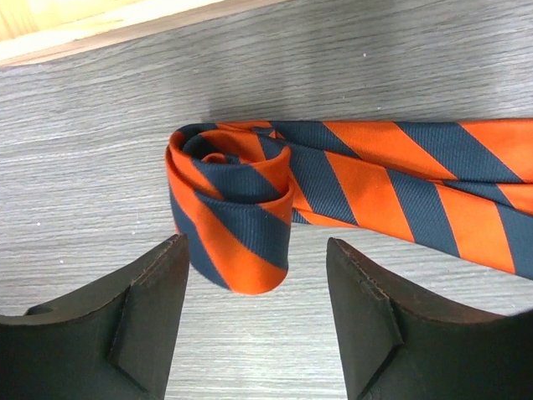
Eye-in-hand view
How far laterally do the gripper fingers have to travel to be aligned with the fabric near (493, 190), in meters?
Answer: right 0.117 m
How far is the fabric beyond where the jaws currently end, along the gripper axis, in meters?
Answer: 0.036 m
